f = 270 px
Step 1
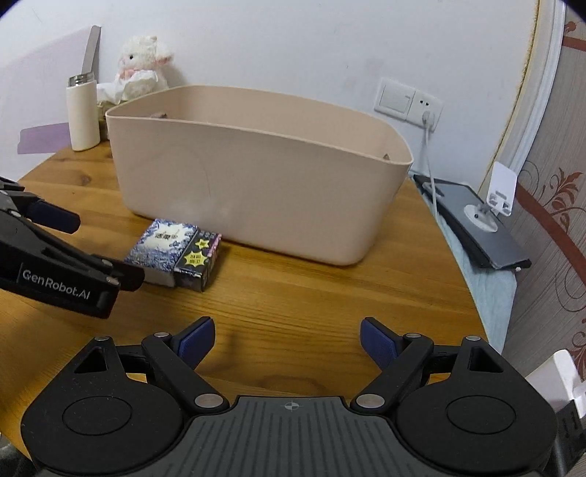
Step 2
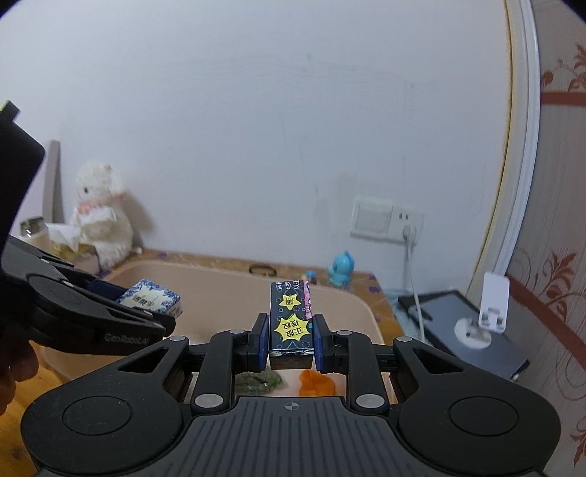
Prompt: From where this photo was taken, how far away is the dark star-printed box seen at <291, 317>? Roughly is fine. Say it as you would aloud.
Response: one hundred twenty-seven millimetres

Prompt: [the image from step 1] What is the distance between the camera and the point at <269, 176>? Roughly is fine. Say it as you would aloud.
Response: one hundred ninety-seven millimetres

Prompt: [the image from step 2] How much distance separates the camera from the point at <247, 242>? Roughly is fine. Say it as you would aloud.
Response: six hundred twenty-five millimetres

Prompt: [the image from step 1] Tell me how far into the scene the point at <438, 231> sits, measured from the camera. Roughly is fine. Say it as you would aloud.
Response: three hundred sixty-eight millimetres

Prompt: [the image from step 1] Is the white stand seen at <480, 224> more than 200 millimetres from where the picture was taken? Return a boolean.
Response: true

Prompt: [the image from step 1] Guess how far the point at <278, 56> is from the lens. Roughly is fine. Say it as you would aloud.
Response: five hundred seventeen millimetres

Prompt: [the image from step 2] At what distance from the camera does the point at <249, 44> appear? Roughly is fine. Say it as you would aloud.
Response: four hundred forty millimetres

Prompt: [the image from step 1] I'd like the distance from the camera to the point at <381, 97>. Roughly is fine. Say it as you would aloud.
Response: five hundred sixty millimetres

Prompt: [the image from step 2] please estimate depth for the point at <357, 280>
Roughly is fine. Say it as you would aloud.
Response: six hundred two millimetres

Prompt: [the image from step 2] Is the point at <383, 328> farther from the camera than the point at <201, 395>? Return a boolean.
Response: true

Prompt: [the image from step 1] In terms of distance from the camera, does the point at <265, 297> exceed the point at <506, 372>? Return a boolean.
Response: true

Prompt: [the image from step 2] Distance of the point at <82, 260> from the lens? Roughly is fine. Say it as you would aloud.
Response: four hundred twenty-nine millimetres

